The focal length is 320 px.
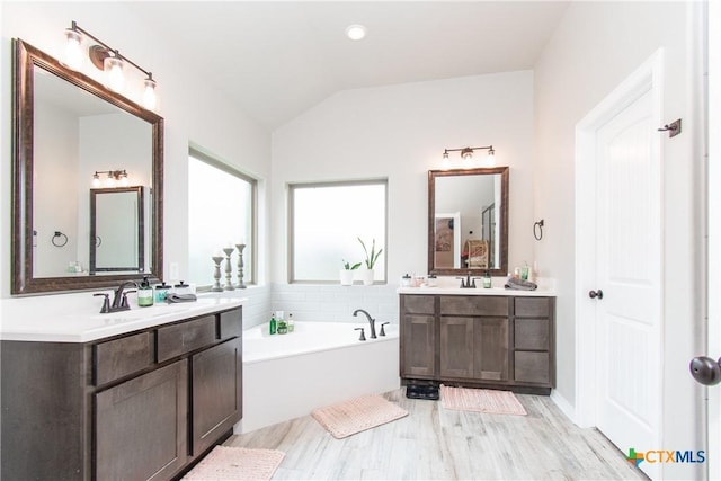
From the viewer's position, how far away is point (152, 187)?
2129 mm

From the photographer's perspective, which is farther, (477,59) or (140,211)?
(477,59)

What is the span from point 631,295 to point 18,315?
3099mm

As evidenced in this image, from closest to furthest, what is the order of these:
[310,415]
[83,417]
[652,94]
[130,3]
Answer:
[83,417] < [652,94] < [130,3] < [310,415]

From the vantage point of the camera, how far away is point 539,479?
1.74m

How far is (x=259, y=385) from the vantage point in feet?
7.48

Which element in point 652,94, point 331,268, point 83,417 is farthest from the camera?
point 331,268

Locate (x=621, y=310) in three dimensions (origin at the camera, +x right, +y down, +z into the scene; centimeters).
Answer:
(160, 43, 196)

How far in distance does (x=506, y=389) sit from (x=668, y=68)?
2.57m

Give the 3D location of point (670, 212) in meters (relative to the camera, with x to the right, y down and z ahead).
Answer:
(1.32, -0.12, 1.36)

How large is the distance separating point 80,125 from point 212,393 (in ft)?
5.38

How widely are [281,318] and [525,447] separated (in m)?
2.46

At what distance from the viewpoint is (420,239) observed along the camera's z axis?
349 centimetres

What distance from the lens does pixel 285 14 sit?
238 cm

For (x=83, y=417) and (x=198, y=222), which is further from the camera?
(x=198, y=222)

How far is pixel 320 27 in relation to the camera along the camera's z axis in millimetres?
2627

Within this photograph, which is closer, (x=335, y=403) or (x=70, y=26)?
(x=70, y=26)

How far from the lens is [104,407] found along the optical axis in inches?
49.3

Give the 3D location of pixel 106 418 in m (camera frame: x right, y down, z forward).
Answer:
(-1.00, 0.70, 1.26)

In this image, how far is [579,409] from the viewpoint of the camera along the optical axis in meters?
2.27

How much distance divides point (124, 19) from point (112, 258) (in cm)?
144

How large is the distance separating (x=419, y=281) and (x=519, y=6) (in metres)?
2.45

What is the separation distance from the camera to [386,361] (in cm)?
293
